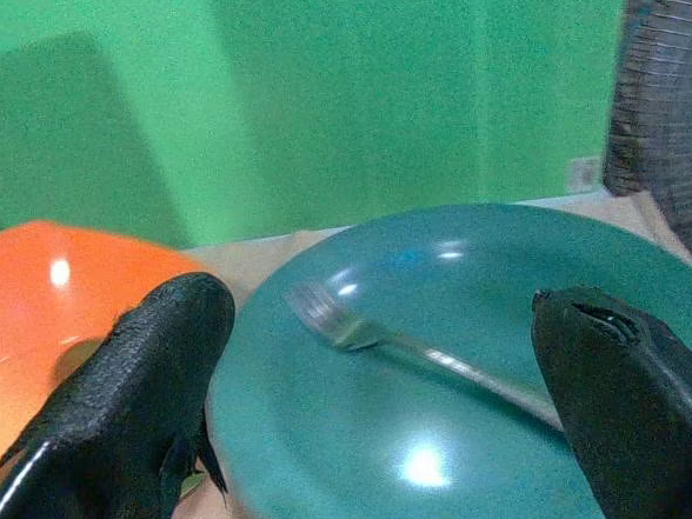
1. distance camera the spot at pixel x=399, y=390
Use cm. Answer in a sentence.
The spot at pixel x=399, y=390 is at a depth of 22.8 centimetres.
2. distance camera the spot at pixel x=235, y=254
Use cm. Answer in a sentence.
The spot at pixel x=235, y=254 is at a depth of 38.0 centimetres.
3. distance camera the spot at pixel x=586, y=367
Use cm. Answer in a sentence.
The spot at pixel x=586, y=367 is at a depth of 8.1 centimetres.
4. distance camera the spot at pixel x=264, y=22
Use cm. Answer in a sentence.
The spot at pixel x=264, y=22 is at a depth of 30.4 centimetres.
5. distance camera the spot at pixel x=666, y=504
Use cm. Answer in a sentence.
The spot at pixel x=666, y=504 is at a depth of 6.3 centimetres.
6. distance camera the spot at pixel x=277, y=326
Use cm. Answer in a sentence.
The spot at pixel x=277, y=326 is at a depth of 25.5 centimetres.
